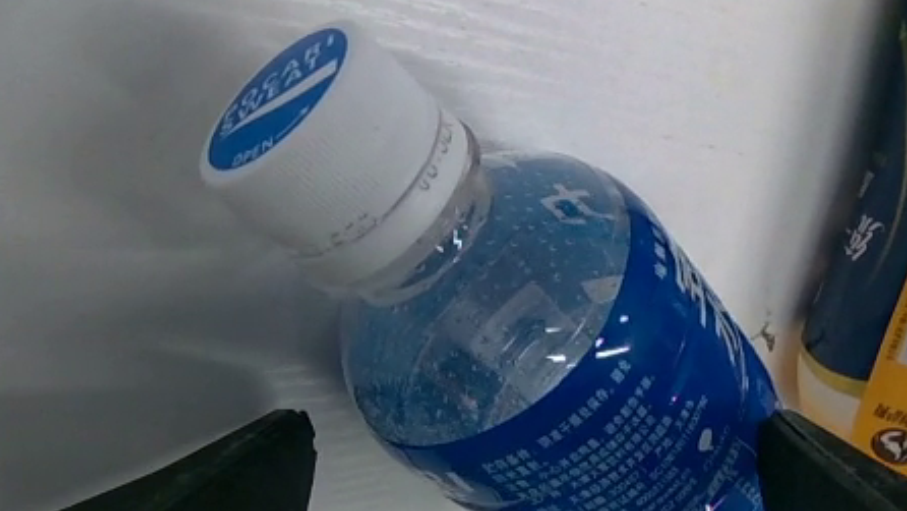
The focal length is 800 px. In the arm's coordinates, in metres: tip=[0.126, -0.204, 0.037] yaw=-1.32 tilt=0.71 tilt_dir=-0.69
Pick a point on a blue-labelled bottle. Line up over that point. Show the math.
Blue-labelled bottle: pixel (543, 357)
Spot straight below the gripper: (533, 426)
Offset right in the picture ≈ -0.011 m
Offset up in the picture ≈ 0.029 m
Picture right, in the arm's axes = (cos(yaw), sin(yaw)) = (cos(-1.32), sin(-1.32)) = (0.248, -0.969)
Picture up, in the arm's axes = (-sin(yaw), cos(yaw)) = (0.969, 0.248)
Move = offset right * picture right + offset up * picture up = -0.011 * (0.248, -0.969) + 0.029 * (0.969, 0.248) = (0.025, 0.018) m
Goal = tip + move = (0.126, -0.204) + (0.025, 0.018) = (0.151, -0.186) m
Length of the move = sqrt(0.025^2 + 0.018^2) = 0.031 m
Lined up to begin with (within 0.02 m)? 0.031 >= 0.02, so no
